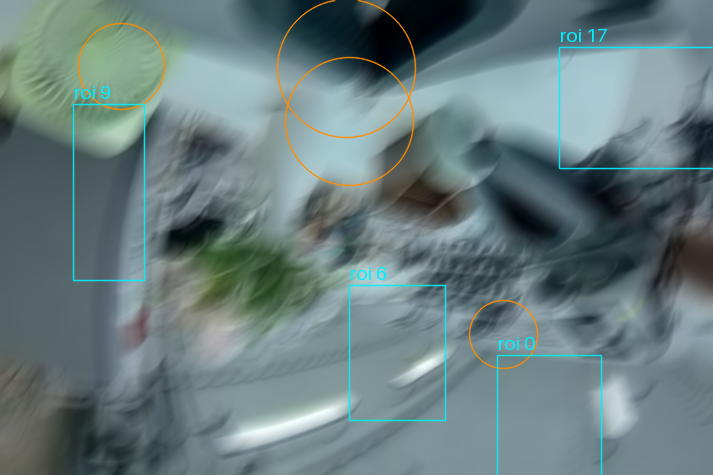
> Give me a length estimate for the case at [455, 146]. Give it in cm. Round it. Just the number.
5
